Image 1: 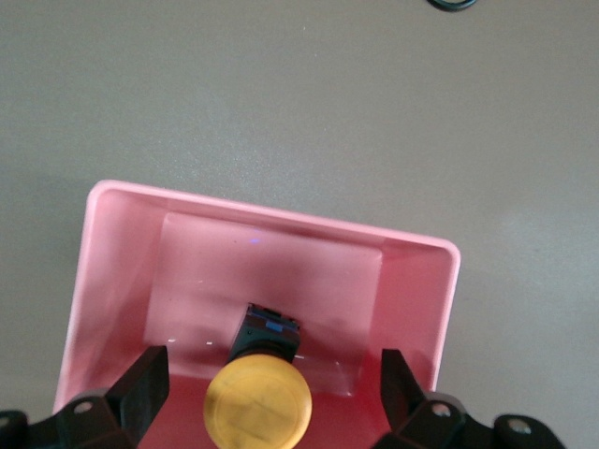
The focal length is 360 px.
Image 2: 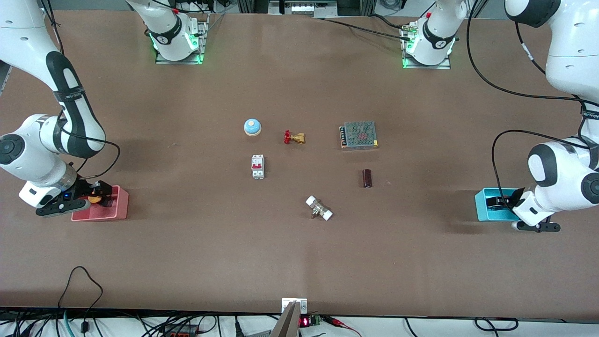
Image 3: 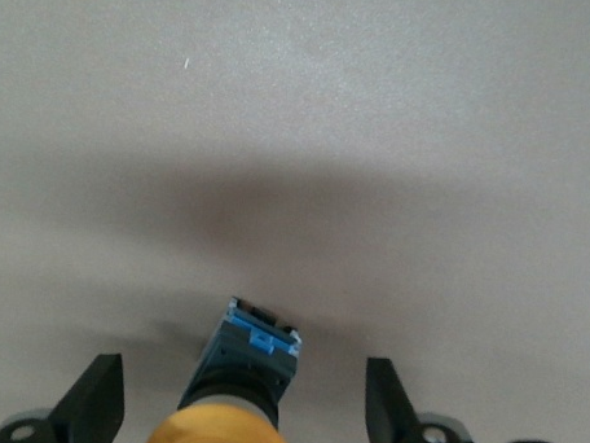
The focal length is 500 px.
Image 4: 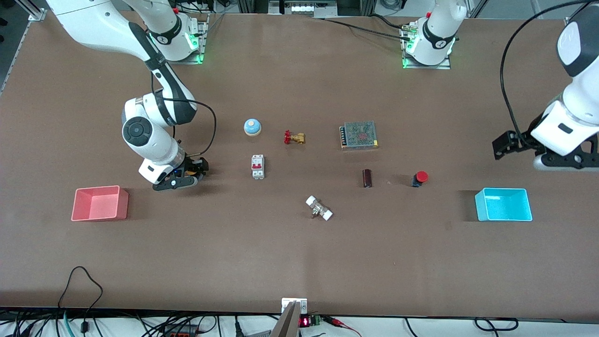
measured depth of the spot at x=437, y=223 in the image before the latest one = 19.1 centimeters
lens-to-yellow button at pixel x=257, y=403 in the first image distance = 12.7 centimeters
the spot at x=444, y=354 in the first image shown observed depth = 22.0 centimeters
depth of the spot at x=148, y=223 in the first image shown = 17.9 centimeters
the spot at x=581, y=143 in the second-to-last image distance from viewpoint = 18.6 centimeters
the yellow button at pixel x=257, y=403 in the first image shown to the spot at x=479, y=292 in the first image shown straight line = 15.7 centimeters
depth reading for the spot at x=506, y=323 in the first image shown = 22.3 centimeters
